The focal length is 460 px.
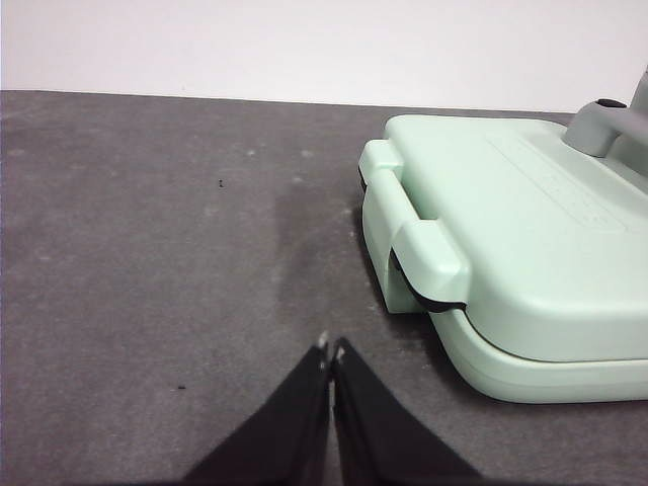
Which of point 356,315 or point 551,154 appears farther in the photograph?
point 551,154

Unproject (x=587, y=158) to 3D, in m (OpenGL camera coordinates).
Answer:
(0.185, 0.062, -0.335)

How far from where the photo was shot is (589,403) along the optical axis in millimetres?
264

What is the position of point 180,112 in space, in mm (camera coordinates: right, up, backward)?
(-201, 175, -616)

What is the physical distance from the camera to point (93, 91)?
648mm

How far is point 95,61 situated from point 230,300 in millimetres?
495

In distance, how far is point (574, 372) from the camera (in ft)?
0.70

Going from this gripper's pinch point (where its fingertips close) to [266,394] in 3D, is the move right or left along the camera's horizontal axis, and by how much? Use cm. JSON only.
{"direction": "left", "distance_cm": 3.6}

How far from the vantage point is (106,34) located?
0.61m

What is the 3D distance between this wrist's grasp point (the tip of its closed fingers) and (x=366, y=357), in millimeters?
161

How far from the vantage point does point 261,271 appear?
34.0 centimetres

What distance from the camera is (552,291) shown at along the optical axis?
203mm

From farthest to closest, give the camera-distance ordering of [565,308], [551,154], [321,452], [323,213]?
1. [323,213]
2. [551,154]
3. [565,308]
4. [321,452]

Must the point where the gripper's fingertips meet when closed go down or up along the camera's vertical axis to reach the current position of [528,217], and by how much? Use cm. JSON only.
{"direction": "up", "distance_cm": 4.4}

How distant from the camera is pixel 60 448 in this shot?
21.5 centimetres

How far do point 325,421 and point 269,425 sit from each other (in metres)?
0.03

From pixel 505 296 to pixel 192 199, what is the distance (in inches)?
11.94

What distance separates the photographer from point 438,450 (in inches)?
2.83

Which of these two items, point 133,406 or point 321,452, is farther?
point 133,406

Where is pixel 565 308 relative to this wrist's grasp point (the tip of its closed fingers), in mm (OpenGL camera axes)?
(99, 2, -74)

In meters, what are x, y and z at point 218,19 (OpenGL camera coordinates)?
(-0.152, 0.301, -0.620)

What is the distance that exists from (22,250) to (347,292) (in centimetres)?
24.0

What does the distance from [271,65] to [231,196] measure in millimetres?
314

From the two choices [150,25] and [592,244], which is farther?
[150,25]

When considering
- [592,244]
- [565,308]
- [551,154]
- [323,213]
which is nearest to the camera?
[565,308]

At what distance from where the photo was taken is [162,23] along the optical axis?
2.015ft

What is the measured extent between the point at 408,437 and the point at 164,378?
211 mm
